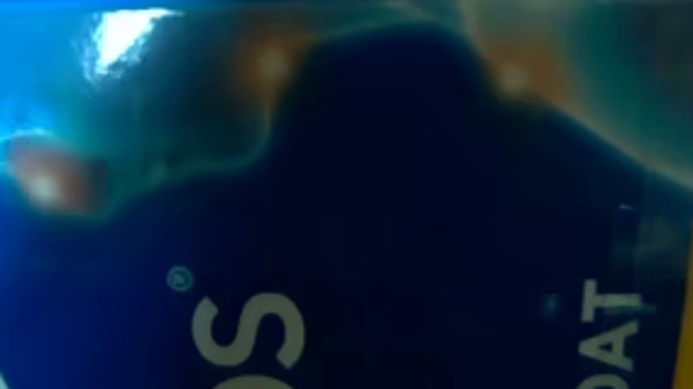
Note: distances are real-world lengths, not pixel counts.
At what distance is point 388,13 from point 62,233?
2.7 cm

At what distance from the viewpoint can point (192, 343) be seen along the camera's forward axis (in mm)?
57

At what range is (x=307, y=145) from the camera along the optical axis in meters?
0.053

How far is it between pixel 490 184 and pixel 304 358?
18 mm

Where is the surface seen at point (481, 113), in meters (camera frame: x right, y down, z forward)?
(0.009, -0.005, 0.052)

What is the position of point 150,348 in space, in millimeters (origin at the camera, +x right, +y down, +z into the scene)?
(-14, 11, 58)

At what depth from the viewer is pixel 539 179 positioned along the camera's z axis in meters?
0.053

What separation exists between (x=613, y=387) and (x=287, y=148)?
0.030 metres

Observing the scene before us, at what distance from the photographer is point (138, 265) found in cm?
5.6

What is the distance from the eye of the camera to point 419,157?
0.053m

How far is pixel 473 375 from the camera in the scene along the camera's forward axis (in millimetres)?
58

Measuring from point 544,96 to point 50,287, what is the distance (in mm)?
37

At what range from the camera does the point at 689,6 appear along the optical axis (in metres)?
0.049

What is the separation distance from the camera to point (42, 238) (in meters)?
0.055

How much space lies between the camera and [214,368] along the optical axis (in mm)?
58

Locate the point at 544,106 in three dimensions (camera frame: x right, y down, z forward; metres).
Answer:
(0.013, -0.006, 0.052)
